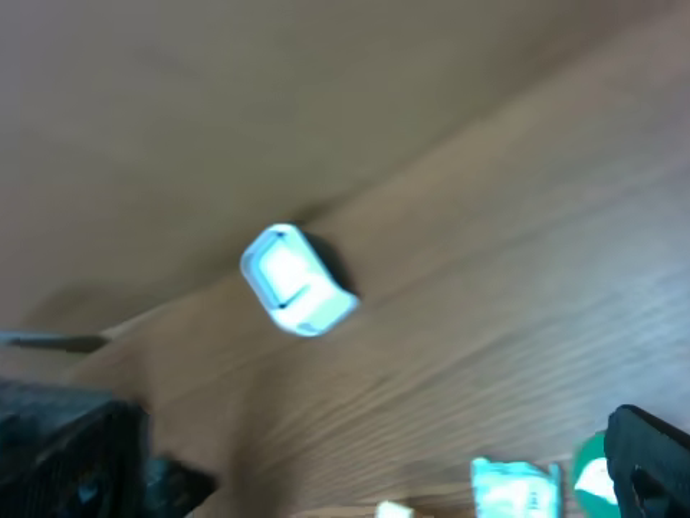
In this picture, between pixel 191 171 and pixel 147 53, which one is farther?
pixel 191 171

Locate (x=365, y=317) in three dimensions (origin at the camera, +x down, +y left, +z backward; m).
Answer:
(0.072, -0.027, -0.579)

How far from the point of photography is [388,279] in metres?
0.571

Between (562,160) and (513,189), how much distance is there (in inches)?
2.25

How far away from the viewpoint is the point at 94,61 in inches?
16.36

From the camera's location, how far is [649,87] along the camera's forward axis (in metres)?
0.427

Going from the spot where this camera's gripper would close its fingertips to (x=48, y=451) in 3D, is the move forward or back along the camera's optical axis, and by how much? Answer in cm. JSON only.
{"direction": "back", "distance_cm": 2.0}

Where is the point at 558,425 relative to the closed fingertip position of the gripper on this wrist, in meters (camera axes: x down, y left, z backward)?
(0.117, -0.186, -0.313)

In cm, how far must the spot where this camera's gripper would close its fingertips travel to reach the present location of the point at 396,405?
44.8

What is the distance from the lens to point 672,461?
0.231 feet

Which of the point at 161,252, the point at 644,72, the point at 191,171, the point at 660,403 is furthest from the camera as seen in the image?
the point at 161,252

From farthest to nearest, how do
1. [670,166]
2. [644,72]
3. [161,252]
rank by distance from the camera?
[161,252], [644,72], [670,166]

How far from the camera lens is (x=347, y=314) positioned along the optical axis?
59.8 cm

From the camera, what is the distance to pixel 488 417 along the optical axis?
0.451 metres

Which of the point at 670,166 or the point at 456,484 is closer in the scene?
the point at 670,166

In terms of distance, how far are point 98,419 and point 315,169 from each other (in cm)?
52.6

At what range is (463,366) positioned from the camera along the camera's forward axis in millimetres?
481

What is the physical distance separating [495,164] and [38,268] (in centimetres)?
66.5

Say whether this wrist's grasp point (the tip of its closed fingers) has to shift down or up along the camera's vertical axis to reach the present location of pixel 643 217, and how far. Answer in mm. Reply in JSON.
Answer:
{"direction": "up", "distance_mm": 72}

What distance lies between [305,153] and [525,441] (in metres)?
0.391

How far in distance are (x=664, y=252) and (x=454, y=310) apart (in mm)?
208

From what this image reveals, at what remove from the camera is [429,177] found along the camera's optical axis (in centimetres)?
56.9

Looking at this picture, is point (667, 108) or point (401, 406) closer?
point (667, 108)

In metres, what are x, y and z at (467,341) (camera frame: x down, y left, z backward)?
(0.087, -0.131, -0.484)

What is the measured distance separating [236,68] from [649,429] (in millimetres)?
447

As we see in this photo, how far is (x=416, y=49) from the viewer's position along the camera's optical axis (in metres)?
0.447

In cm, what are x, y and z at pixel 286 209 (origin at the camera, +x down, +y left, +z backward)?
(-7.0, 8.0, -66.4)
